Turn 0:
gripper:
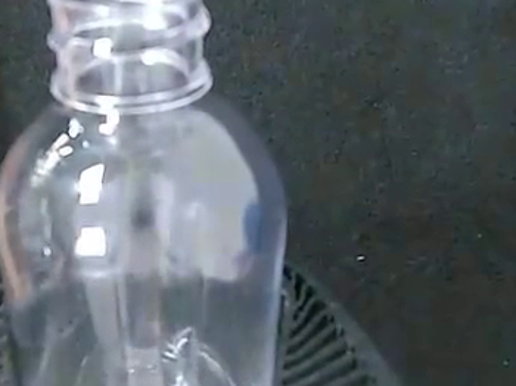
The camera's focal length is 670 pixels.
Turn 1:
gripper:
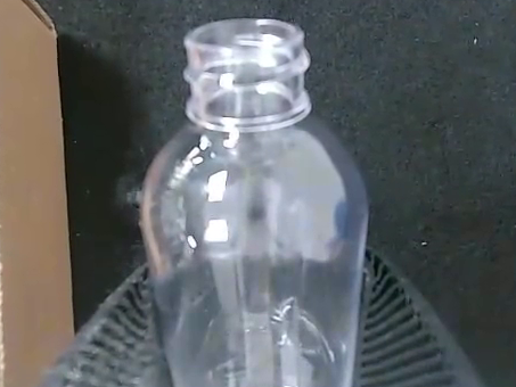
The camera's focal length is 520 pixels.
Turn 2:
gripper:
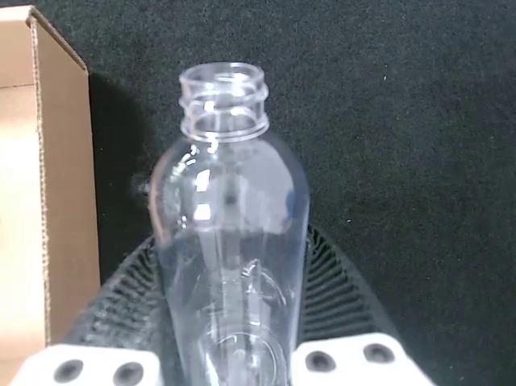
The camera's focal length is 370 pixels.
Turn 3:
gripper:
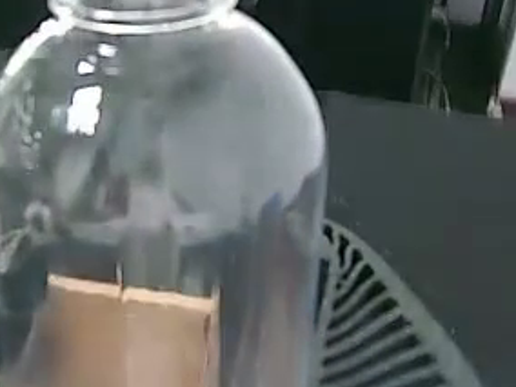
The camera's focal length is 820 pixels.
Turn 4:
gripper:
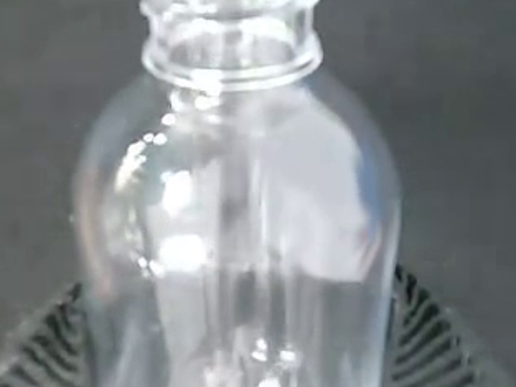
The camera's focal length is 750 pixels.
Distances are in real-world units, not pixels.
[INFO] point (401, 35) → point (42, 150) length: 104 millimetres
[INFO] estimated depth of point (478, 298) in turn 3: 348 millimetres
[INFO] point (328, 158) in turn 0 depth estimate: 189 millimetres
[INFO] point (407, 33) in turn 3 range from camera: 1726 millimetres
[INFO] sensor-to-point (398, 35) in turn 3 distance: 1731 millimetres
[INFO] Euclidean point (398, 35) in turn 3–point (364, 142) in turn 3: 1358 millimetres
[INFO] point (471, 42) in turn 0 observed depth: 199 millimetres
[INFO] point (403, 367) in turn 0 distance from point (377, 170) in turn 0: 53 millimetres
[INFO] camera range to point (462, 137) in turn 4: 203 millimetres
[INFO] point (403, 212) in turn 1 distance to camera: 180 millimetres
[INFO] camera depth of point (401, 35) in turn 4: 204 millimetres
